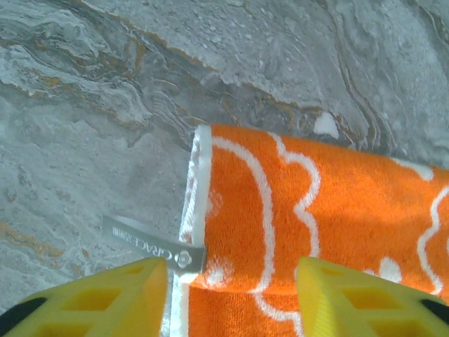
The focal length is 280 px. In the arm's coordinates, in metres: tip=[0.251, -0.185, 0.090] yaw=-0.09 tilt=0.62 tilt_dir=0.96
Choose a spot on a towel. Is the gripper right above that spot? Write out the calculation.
Towel: at (337, 196)
Going straight down, the gripper lands at: (204, 250)
Gap right in the picture ≈ 0.088 m
Gap up in the picture ≈ 0.024 m
Picture right, in the arm's axes = (cos(yaw), sin(yaw)) = (cos(-0.09), sin(-0.09)) = (0.996, -0.090)
Picture up, in the arm's axes = (-sin(yaw), cos(yaw)) = (0.090, 0.996)
Move = gap right × picture right + gap up × picture up = 0.088 × (0.996, -0.090) + 0.024 × (0.090, 0.996) = (0.090, 0.016) m
Target = tip + move = (0.251, -0.185) + (0.090, 0.016) = (0.341, -0.169) m
Length of the move = √(0.090² + 0.016²) = 0.091 m
Lined up (within 0.02 m)? 0.091 ≥ 0.02, so no
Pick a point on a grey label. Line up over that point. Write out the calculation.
Grey label: at (150, 246)
Going straight down, the gripper lands at: (204, 250)
Gap right in the picture ≈ -0.024 m
Gap up in the picture ≈ 0.001 m
Picture right, in the arm's axes = (cos(yaw), sin(yaw)) = (cos(-0.09), sin(-0.09)) = (0.996, -0.090)
Picture up, in the arm's axes = (-sin(yaw), cos(yaw)) = (0.090, 0.996)
Move = gap right × picture right + gap up × picture up = -0.024 × (0.996, -0.090) + 0.001 × (0.090, 0.996) = (-0.024, 0.003) m
Target = tip + move = (0.251, -0.185) + (-0.024, 0.003) = (0.227, -0.182) m
Length of the move = √((-0.024)² + 0.003²) = 0.024 m
Already lined up (within 0.02 m)? 0.024 ≥ 0.02, so no
